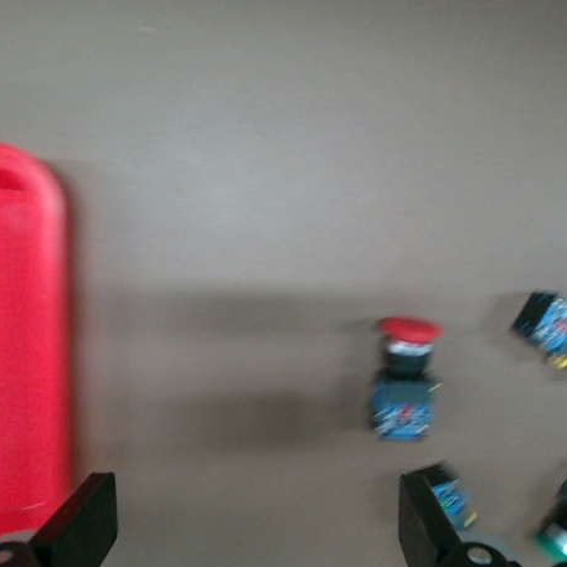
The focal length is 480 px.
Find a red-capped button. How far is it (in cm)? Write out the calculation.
Location: (405, 329)
Edges: (378, 326), (440, 334)
Size in pixels = √((440 - 378)² + (334 - 326)²) = 63 px
True size ≈ 4.0 cm
Depth = focal length · true size / size in pixels = 480 · 4.0 / 63 = 30.5 cm
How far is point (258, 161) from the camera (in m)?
0.318
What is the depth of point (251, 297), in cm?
32.9
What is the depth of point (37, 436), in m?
0.325
